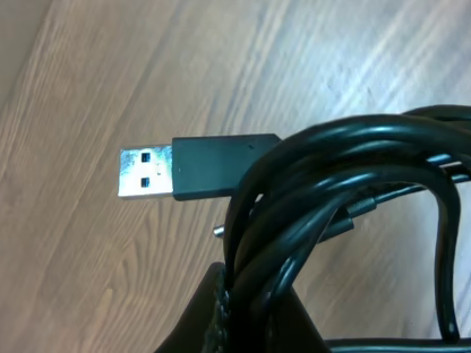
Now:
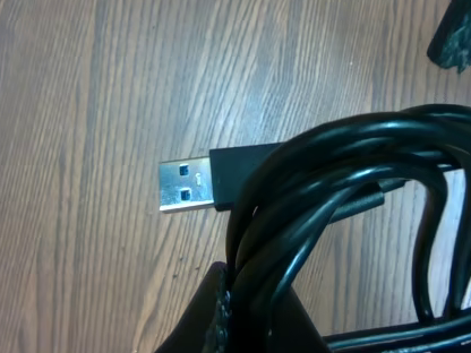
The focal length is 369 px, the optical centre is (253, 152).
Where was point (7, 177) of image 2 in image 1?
[207, 18]
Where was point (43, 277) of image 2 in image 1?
[214, 117]
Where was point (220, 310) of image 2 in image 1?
on the gripper
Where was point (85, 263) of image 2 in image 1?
[256, 115]
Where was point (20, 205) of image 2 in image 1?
[212, 47]
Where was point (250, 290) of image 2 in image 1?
on the gripper
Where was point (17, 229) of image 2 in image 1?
[203, 68]
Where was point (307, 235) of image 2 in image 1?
on the gripper
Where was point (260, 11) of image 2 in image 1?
out of view
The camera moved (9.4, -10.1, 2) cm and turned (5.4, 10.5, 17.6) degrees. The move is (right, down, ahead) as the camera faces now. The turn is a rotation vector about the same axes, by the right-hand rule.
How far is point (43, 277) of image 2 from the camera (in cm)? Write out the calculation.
Same point in image 1: (214, 117)
Lens distortion: small
Corrected for the turn = (214, 117) rotated by (-5.4, -10.5, -17.6) degrees = (141, 175)
Disparity in y = 175 − 277 = -102 px
Pixels from centre = 175 − 152 = 23 px
Depth = (focal length × move down − pixels from centre × move ahead) / disparity = (369 × (-10.1) − 23 × 2) / (-102) = (-3726.9 − 46) / (-102) = -3772.9 / (-102) = 37.0 cm
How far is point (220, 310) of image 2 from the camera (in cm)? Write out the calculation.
Same point in image 1: it moves with the camera, so can't triangulate
Depth ≈ 6.9 cm
